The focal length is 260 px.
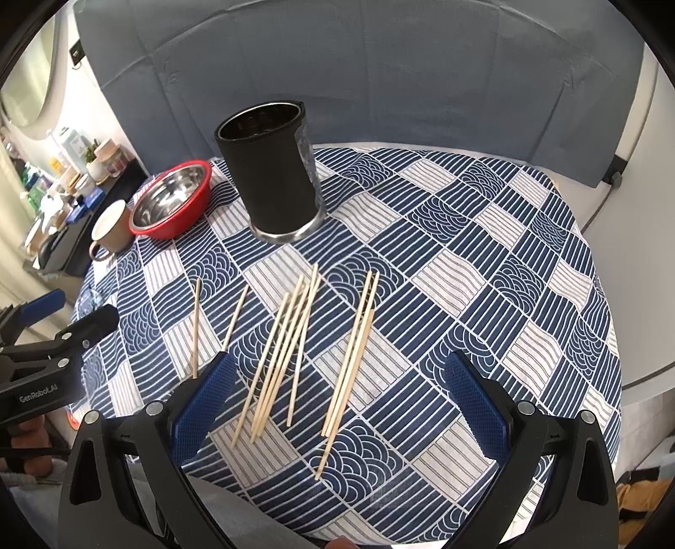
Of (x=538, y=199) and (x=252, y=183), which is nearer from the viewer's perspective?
(x=252, y=183)

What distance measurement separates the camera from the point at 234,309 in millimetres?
309

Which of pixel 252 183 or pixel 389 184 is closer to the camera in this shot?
pixel 252 183

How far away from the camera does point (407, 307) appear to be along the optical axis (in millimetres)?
289

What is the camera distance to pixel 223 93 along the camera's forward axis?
35.8 cm

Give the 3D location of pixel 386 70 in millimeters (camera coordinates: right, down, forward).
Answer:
(81, -341, 314)

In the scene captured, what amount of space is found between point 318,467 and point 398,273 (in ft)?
0.79

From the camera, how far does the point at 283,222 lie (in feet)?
1.08

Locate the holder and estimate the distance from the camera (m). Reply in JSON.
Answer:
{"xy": [270, 169], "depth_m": 0.256}

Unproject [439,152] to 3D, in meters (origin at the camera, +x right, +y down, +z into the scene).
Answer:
(0.199, -0.248, 0.430)

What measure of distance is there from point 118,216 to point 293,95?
39.5cm

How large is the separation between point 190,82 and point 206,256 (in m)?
0.35

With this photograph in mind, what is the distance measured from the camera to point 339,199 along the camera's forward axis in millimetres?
387

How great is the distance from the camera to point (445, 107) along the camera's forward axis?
35.6 cm

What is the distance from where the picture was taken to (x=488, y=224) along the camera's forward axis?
34.0 cm

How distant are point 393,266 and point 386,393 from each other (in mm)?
153

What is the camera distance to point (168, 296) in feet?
1.08

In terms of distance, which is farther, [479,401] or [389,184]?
[389,184]
